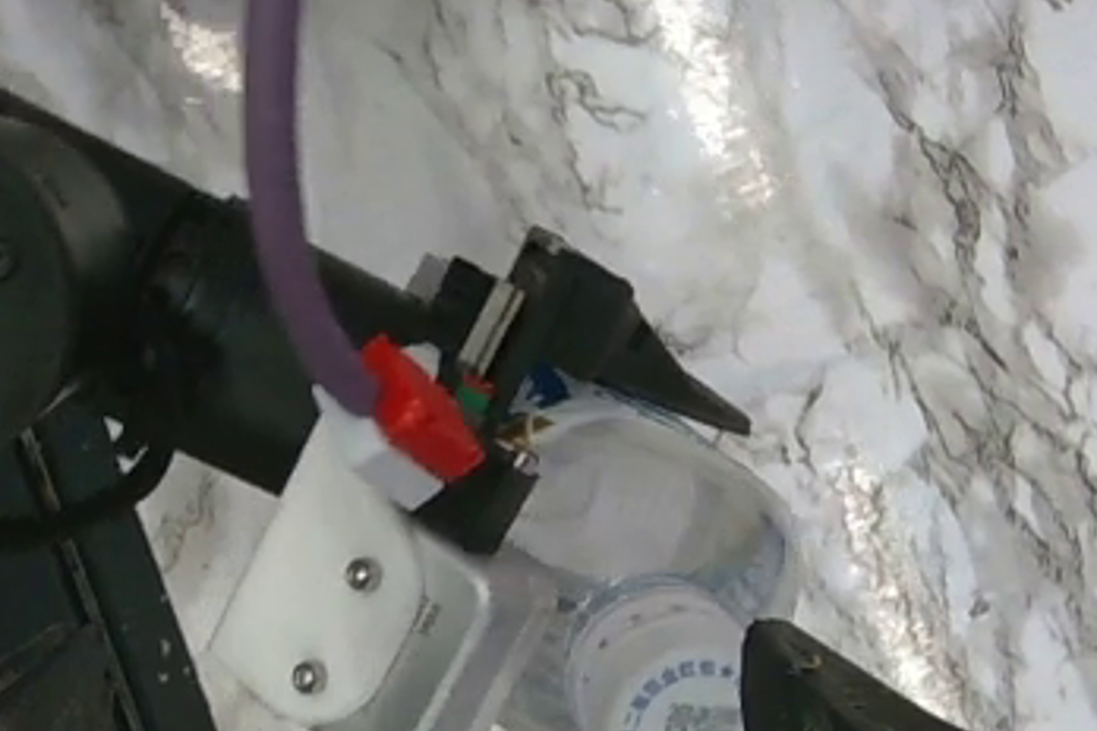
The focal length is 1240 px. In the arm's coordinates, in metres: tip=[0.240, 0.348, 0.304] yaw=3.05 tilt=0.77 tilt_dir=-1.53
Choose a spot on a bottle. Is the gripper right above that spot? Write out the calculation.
Bottle: pixel (663, 540)
Where the gripper would land: (471, 576)
Offset right in the image ≈ 0.030 m
Offset up in the image ≈ 0.000 m
Image right, in the arm's axes = (cos(yaw), sin(yaw)) = (cos(3.05), sin(3.05)) = (-0.996, 0.091)
Image up, in the arm's axes = (-sin(yaw), cos(yaw)) = (-0.091, -0.996)
Move = offset right · image right + offset up · image up = 0.030 · (-0.996, 0.091) + 0.000 · (-0.091, -0.996) = (-0.030, 0.003) m
Goal = tip + move = (0.240, 0.348) + (-0.030, 0.003) = (0.210, 0.351) m
Distance to move = √((-0.030)² + 0.003²) = 0.030 m
Lined up (within 0.02 m)? 0.030 ≥ 0.02, so no
